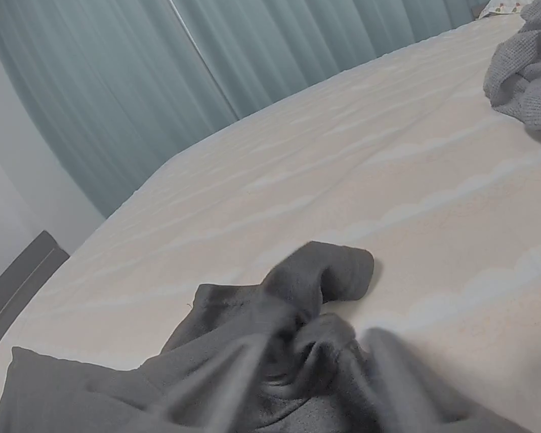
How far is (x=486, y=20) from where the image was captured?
1.828ft

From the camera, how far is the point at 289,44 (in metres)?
1.107

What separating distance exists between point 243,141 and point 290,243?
0.494m

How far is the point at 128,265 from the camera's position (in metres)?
0.368

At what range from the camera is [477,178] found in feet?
0.476

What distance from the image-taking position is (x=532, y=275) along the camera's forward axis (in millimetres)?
83

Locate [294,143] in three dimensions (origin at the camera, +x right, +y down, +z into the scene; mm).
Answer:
(38, -119, 414)

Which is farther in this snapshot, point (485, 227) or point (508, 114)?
point (508, 114)

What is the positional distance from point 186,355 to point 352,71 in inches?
36.49

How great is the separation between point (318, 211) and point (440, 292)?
0.124 meters

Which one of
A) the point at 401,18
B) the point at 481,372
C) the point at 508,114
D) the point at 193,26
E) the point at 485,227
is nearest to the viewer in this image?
the point at 481,372

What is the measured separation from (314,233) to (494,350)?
0.141m

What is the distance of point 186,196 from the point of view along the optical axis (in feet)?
1.611

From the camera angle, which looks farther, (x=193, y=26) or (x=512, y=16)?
(x=193, y=26)

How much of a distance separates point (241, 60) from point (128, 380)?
4.552 ft

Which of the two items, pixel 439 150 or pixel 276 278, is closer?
pixel 276 278

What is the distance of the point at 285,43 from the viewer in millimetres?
1108

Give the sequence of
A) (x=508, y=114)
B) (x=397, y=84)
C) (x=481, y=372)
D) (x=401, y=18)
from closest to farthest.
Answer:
(x=481, y=372), (x=508, y=114), (x=397, y=84), (x=401, y=18)

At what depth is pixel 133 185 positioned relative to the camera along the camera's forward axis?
1.880 m

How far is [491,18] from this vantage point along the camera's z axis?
0.546 metres

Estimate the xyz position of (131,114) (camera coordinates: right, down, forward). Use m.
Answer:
(-0.900, -0.628, 1.519)

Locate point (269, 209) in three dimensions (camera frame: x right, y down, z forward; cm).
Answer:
(-0.1, -0.7, 27.0)

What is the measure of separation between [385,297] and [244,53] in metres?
1.366
